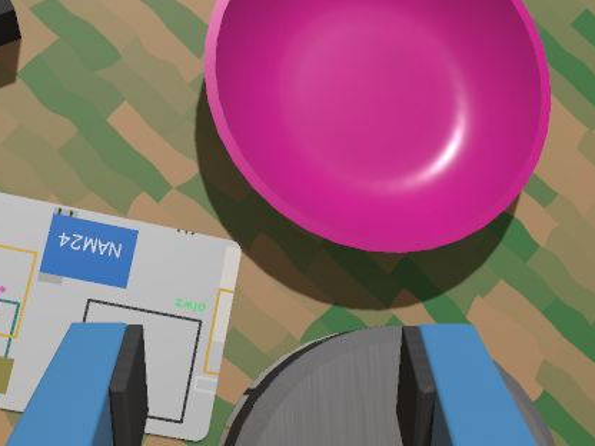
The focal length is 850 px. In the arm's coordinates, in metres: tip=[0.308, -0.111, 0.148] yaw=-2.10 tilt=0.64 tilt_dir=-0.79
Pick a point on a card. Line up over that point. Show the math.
Card: pixel (40, 278)
Going straight down, the gripper lands at: (194, 373)
Gap right in the image ≈ -0.041 m
Gap up in the image ≈ 0.023 m
Image right, in the arm's axes = (cos(yaw), sin(yaw)) = (cos(-2.10), sin(-2.10)) = (-0.505, -0.863)
Image up, in the arm's axes = (-sin(yaw), cos(yaw)) = (0.863, -0.505)
Move = gap right × image right + gap up × image up = -0.041 × (-0.505, -0.863) + 0.023 × (0.863, -0.505) = (0.041, 0.024) m
New position = tip + move = (0.308, -0.111) + (0.041, 0.024) = (0.349, -0.087) m
Distance to move = √(0.041² + 0.024²) = 0.048 m
Lined up before the move (within 0.02 m)? 0.048 ≥ 0.02, so no
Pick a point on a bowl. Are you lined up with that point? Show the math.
Bowl: pixel (378, 85)
Going straight down, the gripper lands at: (194, 373)
Gap right in the image ≈ 0.051 m
Gap up in the image ≈ 0.083 m
Image right, in the arm's axes = (cos(yaw), sin(yaw)) = (cos(-2.10), sin(-2.10)) = (-0.505, -0.863)
Image up, in the arm's axes = (-sin(yaw), cos(yaw)) = (0.863, -0.505)
Move = gap right × image right + gap up × image up = 0.051 × (-0.505, -0.863) + 0.083 × (0.863, -0.505) = (0.046, -0.086) m
New position = tip + move = (0.308, -0.111) + (0.046, -0.086) = (0.354, -0.197) m
Distance to move = √(0.046² + (-0.086)²) = 0.098 m
Lined up (within 0.02 m)? 0.098 ≥ 0.02, so no
